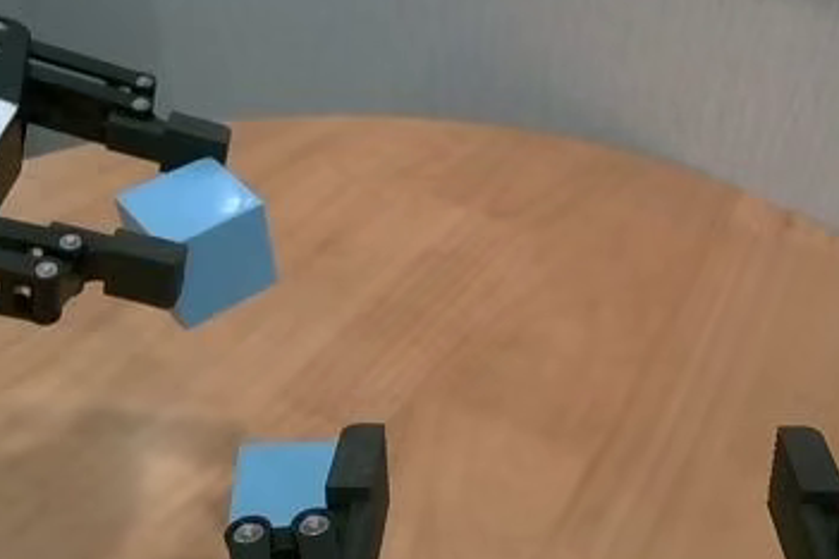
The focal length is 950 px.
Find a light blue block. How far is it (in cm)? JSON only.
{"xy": [197, 204], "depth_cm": 25.5}
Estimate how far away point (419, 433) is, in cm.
35.8
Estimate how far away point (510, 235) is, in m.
0.484
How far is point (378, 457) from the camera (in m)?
0.156
